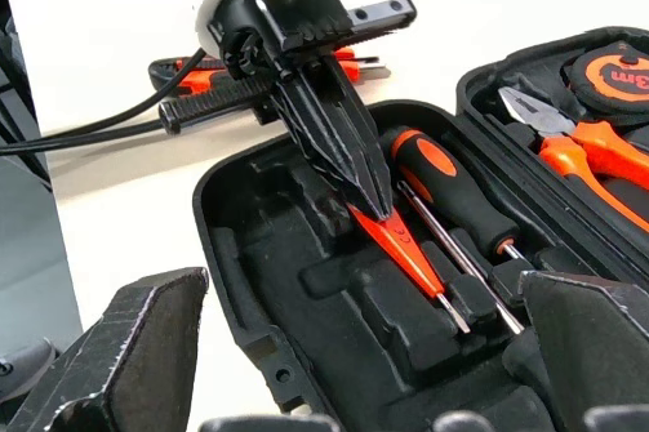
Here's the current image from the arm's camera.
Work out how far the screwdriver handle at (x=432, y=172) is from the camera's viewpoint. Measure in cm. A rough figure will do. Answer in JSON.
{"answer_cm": 24}
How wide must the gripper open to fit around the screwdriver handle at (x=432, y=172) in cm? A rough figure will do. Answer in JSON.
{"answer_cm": 2}
